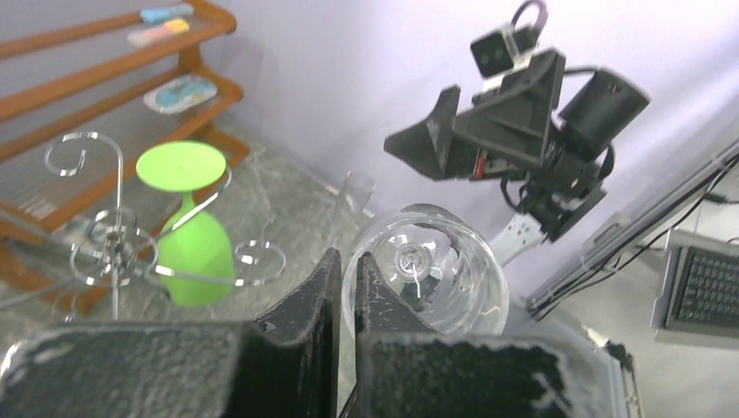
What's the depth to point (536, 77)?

The depth is 28.8 cm.

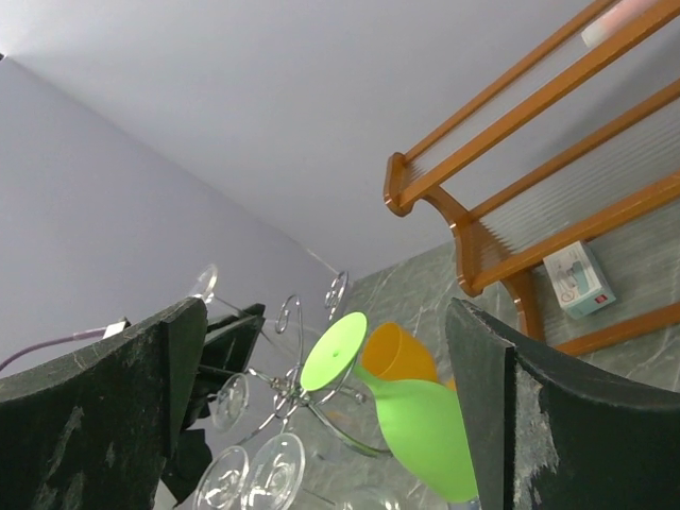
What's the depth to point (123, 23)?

The depth is 75.5 cm.

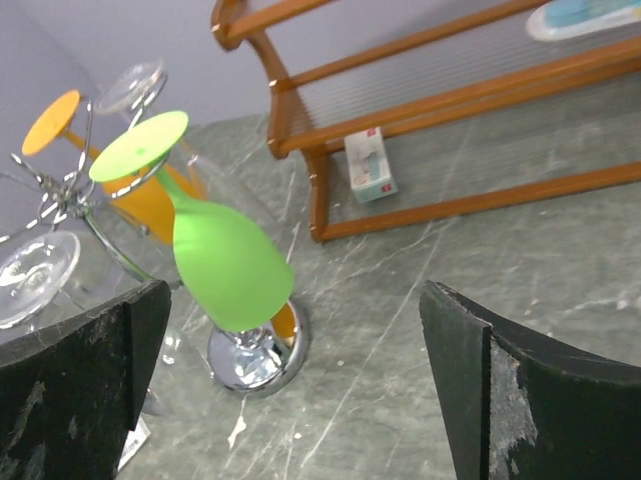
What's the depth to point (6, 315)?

The depth is 24.9 cm.

